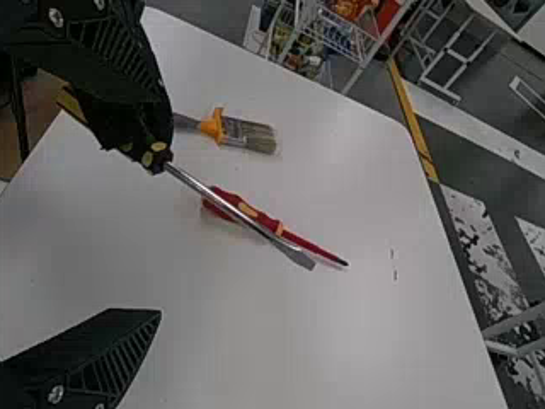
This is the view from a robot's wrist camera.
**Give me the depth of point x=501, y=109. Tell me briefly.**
Somewhere near 4058 mm.

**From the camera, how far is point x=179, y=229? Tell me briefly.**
404 mm from the camera.

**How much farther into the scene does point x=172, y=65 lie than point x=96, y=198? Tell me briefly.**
Looks like 199 mm.

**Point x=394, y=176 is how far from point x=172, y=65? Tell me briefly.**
Estimated: 423 mm.

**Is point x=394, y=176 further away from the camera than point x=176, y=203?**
yes

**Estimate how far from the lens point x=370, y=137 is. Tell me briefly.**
721 mm from the camera.

